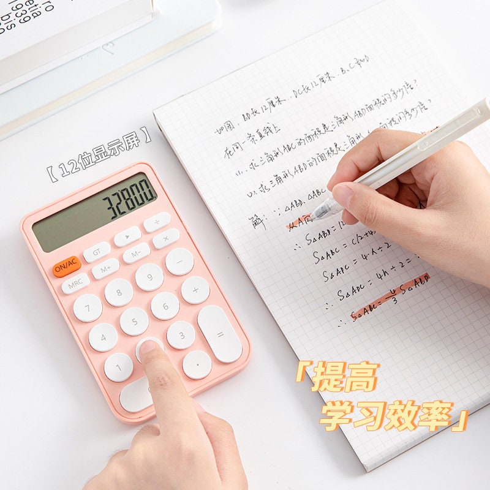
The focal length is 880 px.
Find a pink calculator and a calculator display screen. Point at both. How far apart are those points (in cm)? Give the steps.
Pink calculator: at (135, 288), depth ≈ 55.0 cm
Calculator display screen: at (94, 212), depth ≈ 56.2 cm
Difference across the image ≈ 5.5 cm
Depth difference = 56.2 - 55.0 = 1.2 cm
Straight-line distance = sqrt(difference across the image^2 + depth difference^2) = sqrt(5.5^2 + 1.2^2) = 5.6 cm
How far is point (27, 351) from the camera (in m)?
0.549
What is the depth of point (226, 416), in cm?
54.2
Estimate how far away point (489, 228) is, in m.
0.538
